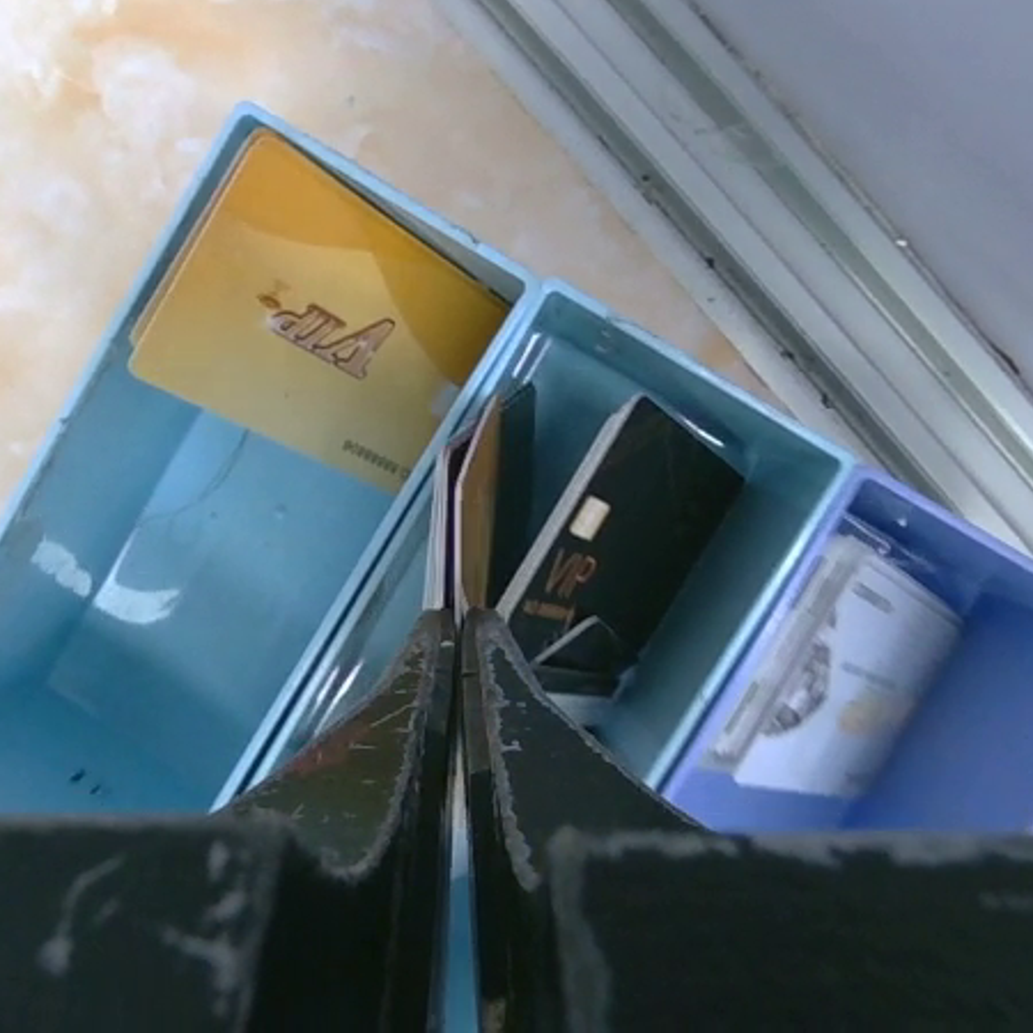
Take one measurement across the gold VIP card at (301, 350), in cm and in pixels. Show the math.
True size ≈ 5.5 cm
Edge pixels: (253, 430), (384, 214)
Size in pixels = √((384 − 253)² + (430 − 214)²) = 253 px
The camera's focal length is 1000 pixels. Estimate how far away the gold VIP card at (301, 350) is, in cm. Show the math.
Distance = focal length × true size / size in pixels = 1000 × 5.5 / 253 = 21.7 cm
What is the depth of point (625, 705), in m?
0.221
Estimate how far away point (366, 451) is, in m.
0.226
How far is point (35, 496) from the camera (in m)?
0.222
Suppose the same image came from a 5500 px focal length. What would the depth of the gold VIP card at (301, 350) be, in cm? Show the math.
Distance = focal length × true size / size in pixels = 5500 × 5.5 / 253 = 119.6 cm
